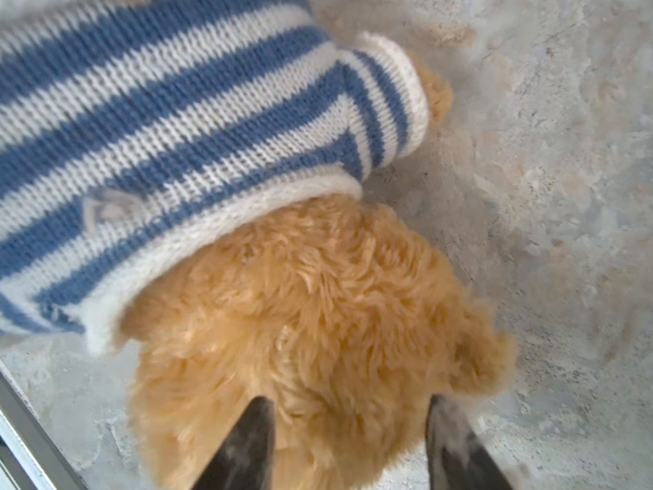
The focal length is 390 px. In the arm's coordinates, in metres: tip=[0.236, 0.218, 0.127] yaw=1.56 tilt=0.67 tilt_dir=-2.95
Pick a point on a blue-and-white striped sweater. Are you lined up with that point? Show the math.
Blue-and-white striped sweater: pixel (97, 113)
Where the gripper would land if lowered vertically: (370, 342)
Gap right in the image ≈ -0.055 m
Gap up in the image ≈ 0.068 m
Image right, in the arm's axes = (cos(yaw), sin(yaw)) = (cos(1.56), sin(1.56)) = (0.011, 1.000)
Image up, in the arm's axes = (-sin(yaw), cos(yaw)) = (-1.000, 0.011)
Move = gap right × image right + gap up × image up = -0.055 × (0.011, 1.000) + 0.068 × (-1.000, 0.011) = (-0.069, -0.054) m
Target = tip + move = (0.236, 0.218) + (-0.069, -0.054) = (0.167, 0.164) m
Distance to move = √((-0.069)² + (-0.054)²) = 0.088 m
Lined up (within 0.02 m)? 0.088 ≥ 0.02, so no
